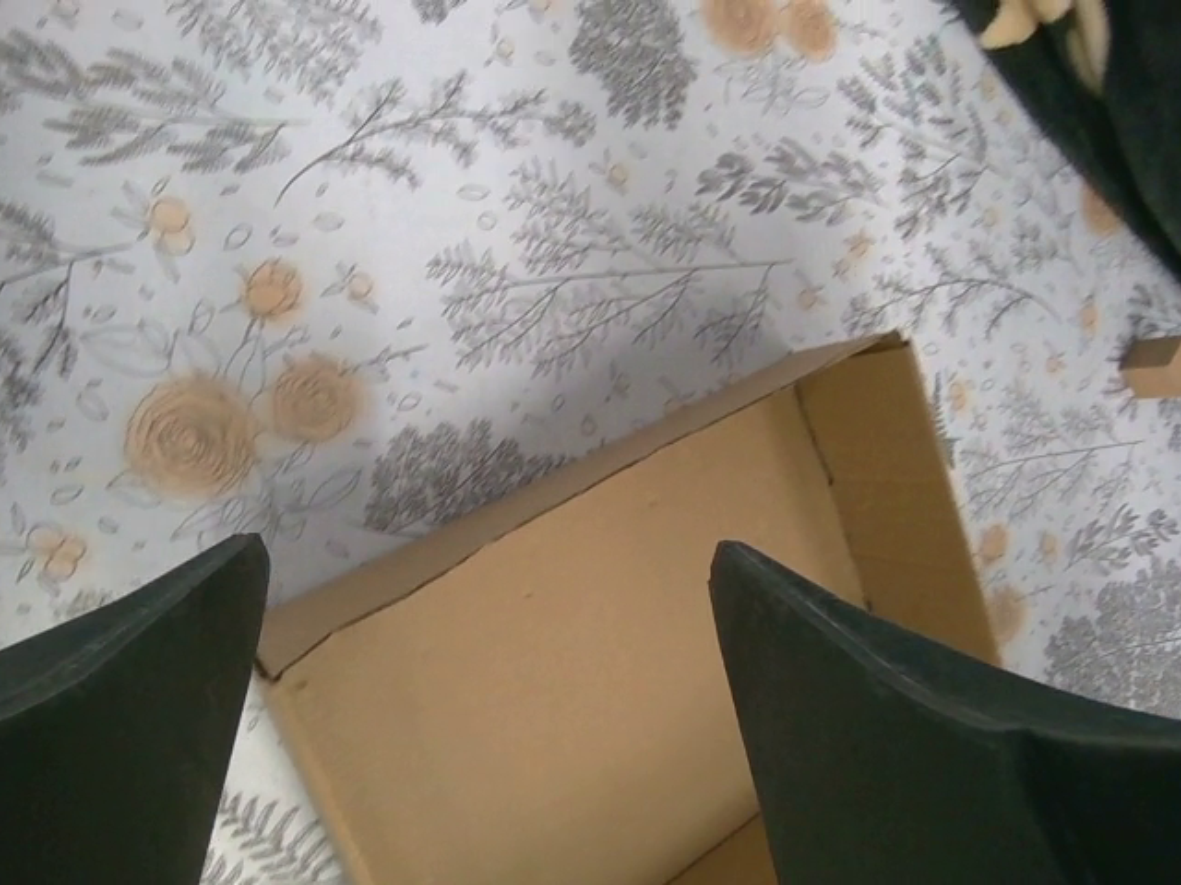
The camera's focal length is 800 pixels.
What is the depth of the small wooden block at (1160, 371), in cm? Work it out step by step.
Physical size ~ 3.3 cm
Edges: (1160, 338), (1160, 397)
Size in pixels = 397 - 338 = 59 px
Depth = focal length * physical size / size in pixels = 800 * 3.3 / 59 = 44.7 cm
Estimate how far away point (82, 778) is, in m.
0.08
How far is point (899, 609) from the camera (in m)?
0.35
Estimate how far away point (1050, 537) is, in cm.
42.7
